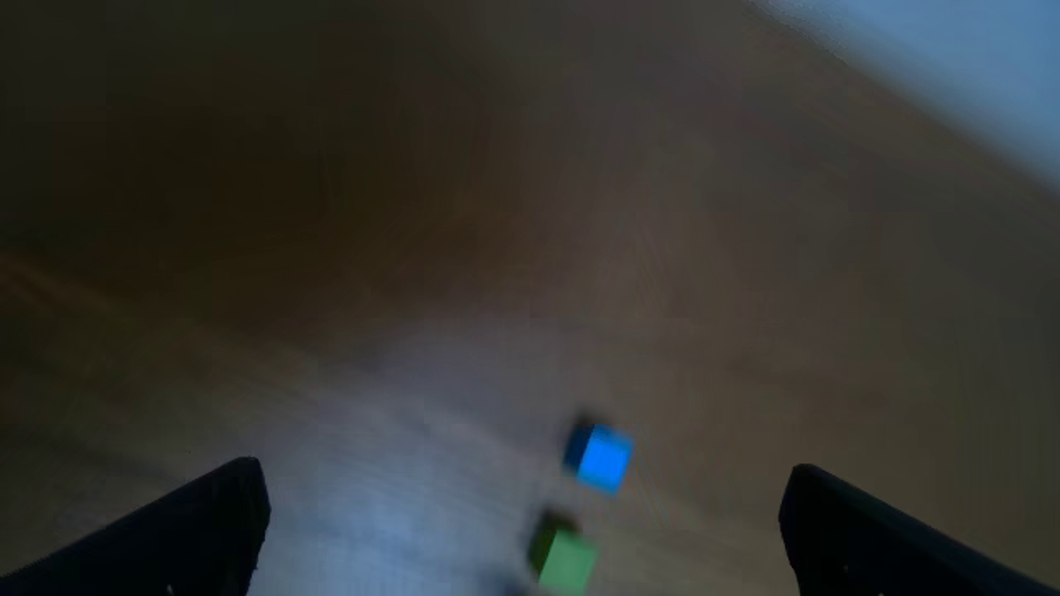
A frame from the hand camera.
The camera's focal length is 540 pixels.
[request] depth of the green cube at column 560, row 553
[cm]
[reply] The estimated depth of the green cube at column 560, row 553 from the camera is 28.7 cm.
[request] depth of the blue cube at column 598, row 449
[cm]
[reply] The estimated depth of the blue cube at column 598, row 449 from the camera is 30.3 cm.
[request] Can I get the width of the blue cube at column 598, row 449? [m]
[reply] A gripper closing on the blue cube at column 598, row 449 needs an opening of about 0.033 m.
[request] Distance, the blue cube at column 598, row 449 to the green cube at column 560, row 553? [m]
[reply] The distance from the blue cube at column 598, row 449 to the green cube at column 560, row 553 is 0.059 m.
